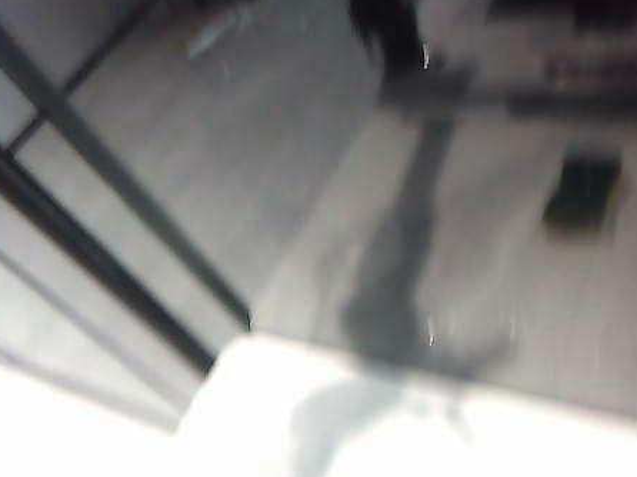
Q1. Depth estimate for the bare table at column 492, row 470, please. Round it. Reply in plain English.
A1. The depth of the bare table at column 492, row 470 is 64cm.

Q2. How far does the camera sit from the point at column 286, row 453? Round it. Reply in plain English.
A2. Looking through the camera, the point at column 286, row 453 is about 74cm away.

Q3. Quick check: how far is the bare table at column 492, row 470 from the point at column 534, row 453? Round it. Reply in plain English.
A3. The estimated distance from the point at column 534, row 453 to the bare table at column 492, row 470 is 4cm.

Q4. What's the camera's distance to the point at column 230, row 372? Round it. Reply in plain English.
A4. The point at column 230, row 372 has a depth from the camera of 85cm.

